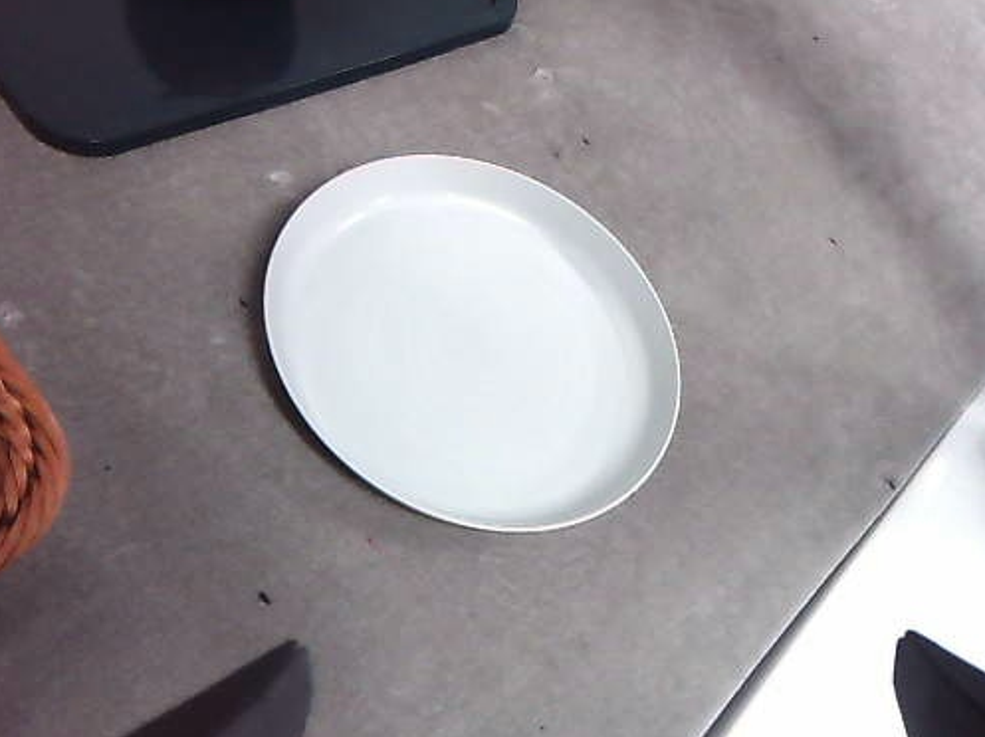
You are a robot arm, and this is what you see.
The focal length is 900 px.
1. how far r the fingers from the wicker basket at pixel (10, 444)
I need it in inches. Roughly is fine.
Around 8 in to the wicker basket at pixel (10, 444).
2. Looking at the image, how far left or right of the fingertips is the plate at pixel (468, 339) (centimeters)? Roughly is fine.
About 6 cm left, I think.
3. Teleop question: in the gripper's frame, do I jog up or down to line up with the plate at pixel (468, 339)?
In the gripper's frame, pointing straight at the plate at pixel (468, 339) requires the gripper to move down.
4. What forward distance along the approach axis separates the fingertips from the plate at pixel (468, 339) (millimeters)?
290 mm or so.
